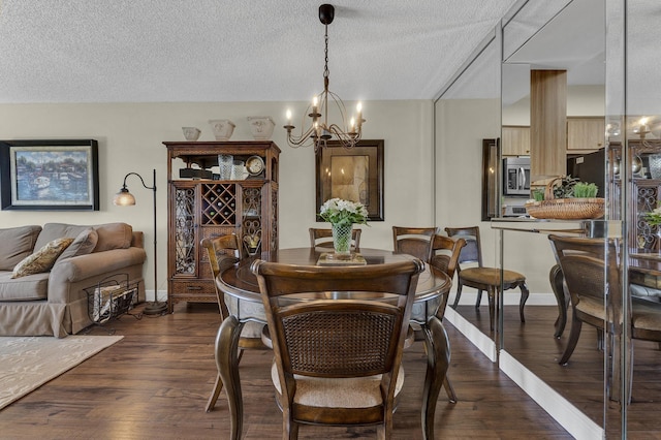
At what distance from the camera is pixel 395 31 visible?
223cm

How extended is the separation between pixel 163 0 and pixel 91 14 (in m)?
0.59

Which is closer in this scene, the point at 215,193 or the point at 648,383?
the point at 648,383

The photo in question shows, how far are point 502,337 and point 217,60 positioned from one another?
315cm

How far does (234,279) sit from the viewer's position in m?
1.39

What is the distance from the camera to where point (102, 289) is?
268 cm

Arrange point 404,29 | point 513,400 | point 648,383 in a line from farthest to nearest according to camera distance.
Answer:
point 404,29 → point 513,400 → point 648,383

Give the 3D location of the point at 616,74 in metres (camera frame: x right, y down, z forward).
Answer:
(1.20, -0.61, 1.26)

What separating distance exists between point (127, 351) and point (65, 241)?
1.29m

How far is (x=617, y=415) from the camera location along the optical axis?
124 centimetres

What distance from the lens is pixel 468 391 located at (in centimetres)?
178

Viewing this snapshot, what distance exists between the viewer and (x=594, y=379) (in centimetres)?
136

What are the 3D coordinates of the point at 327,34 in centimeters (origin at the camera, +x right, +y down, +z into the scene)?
(-2, -140, 227)

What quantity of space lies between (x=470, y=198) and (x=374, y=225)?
1070 mm

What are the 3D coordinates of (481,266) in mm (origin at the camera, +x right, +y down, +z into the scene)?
(1315, 408, 2611)

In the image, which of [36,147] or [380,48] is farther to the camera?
[36,147]

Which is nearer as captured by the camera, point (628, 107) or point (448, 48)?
point (628, 107)

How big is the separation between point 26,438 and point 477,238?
3.21 m

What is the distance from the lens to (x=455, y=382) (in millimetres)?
1883

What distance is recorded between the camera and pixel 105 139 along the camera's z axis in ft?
11.7

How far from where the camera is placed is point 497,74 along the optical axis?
7.19 ft

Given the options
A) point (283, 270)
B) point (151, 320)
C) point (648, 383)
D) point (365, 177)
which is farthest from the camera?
point (365, 177)

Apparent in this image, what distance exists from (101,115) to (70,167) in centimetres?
72
